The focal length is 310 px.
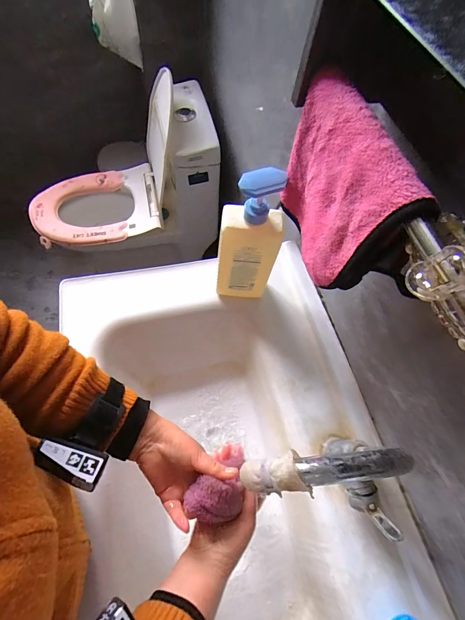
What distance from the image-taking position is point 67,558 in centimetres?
30.7

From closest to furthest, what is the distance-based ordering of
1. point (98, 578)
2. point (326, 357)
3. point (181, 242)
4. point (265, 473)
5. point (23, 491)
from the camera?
point (23, 491) < point (265, 473) < point (98, 578) < point (326, 357) < point (181, 242)

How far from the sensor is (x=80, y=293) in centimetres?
61.0

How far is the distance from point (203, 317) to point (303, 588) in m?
0.475

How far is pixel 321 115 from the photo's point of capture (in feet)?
1.000

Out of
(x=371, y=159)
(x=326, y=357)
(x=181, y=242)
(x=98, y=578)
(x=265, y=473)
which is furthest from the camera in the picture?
(x=181, y=242)

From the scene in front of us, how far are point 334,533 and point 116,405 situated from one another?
0.358 metres

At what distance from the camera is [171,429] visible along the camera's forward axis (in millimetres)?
382

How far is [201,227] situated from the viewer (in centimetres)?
119.6

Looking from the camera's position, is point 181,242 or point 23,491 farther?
point 181,242

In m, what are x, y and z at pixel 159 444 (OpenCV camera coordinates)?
(-0.087, 0.161, 0.373)

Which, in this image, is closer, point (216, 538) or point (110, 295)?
point (216, 538)

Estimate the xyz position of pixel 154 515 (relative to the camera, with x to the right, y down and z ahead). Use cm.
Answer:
(-12.9, 33.8, 51.5)

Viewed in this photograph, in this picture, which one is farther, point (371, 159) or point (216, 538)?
point (216, 538)

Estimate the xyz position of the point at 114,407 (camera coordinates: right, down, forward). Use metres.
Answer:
(-0.134, 0.110, 0.352)

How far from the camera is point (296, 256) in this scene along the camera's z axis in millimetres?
627

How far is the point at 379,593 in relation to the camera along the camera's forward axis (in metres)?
0.428

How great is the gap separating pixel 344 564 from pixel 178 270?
21.51 inches

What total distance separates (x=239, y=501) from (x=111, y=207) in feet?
4.258

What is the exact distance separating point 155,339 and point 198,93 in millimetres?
921

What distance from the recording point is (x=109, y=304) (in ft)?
2.144

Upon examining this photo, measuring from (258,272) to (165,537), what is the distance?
0.462m

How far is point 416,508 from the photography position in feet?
1.394
